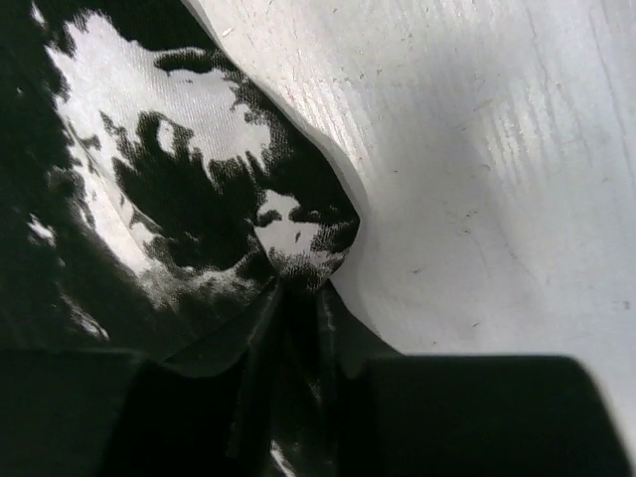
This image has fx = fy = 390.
- Now find how far the trousers located at x=149, y=179 is from the surface at x=589, y=43.
- 146 millimeters.
- Find the depth of the trousers located at x=149, y=179.
- 144 millimeters.
- I need to know which of the surface at x=421, y=336 and the surface at x=101, y=343 is farther from the camera.
- The surface at x=101, y=343.
- Compute the norm of the vector from the surface at x=187, y=218 to the surface at x=490, y=138.
- 110 millimeters.
- What distance separates the surface at x=159, y=215 from the surface at x=101, y=343?
- 87 millimeters.
- Which is the more distant of the surface at x=143, y=284 and the surface at x=589, y=43?
- The surface at x=143, y=284.
- How much larger is the depth of the surface at x=187, y=218 than that of the surface at x=490, y=138?
- 27 millimeters.
